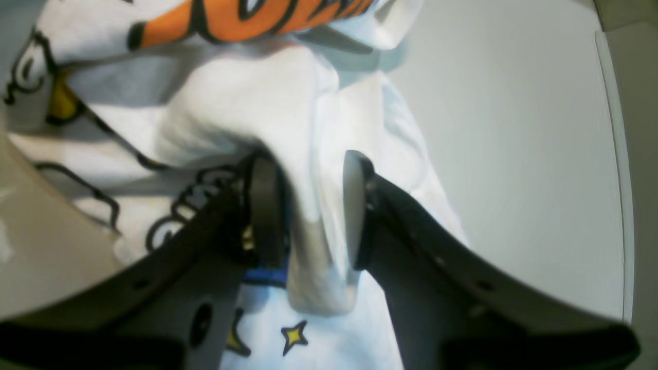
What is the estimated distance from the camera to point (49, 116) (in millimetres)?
98

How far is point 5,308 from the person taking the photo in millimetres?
98

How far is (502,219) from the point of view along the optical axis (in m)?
0.25
